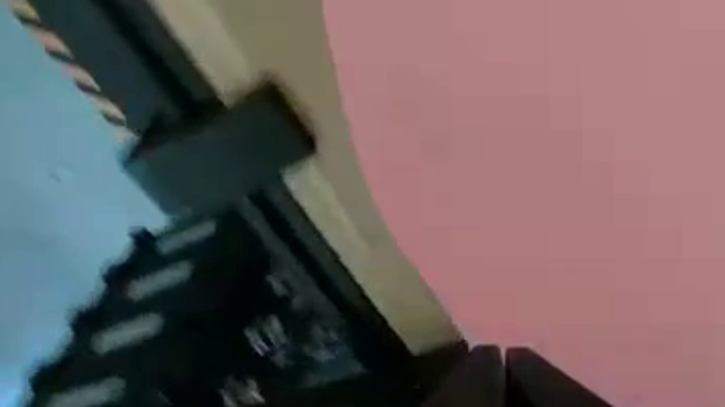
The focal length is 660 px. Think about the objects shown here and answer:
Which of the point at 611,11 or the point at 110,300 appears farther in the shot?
the point at 110,300

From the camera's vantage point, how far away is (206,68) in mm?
197

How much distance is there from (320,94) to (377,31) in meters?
0.026

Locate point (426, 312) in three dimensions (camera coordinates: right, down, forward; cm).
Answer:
(2.3, 3.9, 23.3)

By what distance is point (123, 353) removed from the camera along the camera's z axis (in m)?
0.357

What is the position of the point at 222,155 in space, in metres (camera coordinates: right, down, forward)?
(-0.040, -0.013, 0.203)

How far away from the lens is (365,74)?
0.608ft

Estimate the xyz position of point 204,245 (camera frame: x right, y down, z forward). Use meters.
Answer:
(-0.093, 0.026, 0.412)

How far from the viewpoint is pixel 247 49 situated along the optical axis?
19.1cm

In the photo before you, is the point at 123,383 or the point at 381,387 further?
the point at 123,383

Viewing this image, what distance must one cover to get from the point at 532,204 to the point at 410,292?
2.36 inches

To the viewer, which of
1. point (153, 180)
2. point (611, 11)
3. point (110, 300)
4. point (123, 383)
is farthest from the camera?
point (110, 300)

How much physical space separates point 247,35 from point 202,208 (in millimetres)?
57

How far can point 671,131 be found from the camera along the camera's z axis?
0.169 meters

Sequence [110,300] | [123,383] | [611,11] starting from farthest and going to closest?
[110,300] → [123,383] → [611,11]

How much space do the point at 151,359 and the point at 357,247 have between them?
0.171m

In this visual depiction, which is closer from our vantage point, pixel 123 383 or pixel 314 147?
pixel 314 147

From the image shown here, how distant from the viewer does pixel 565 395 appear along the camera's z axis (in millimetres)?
78

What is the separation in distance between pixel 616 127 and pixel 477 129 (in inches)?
1.47

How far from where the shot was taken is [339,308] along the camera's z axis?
0.776 ft

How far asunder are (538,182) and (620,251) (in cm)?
3.3

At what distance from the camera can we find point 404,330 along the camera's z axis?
23.9 cm

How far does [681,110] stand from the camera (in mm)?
166
